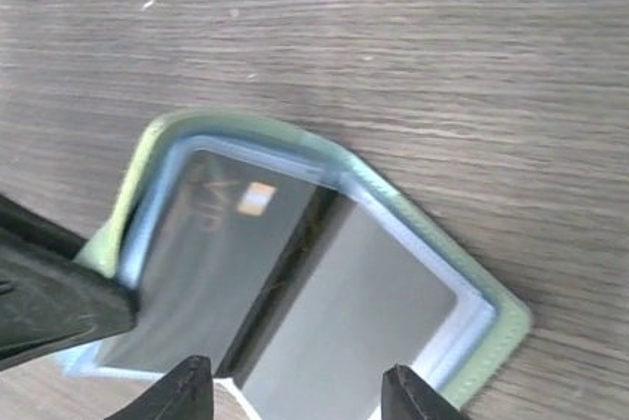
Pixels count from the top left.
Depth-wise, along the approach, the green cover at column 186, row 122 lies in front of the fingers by 2 in.
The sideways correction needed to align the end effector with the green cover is 1 in left.
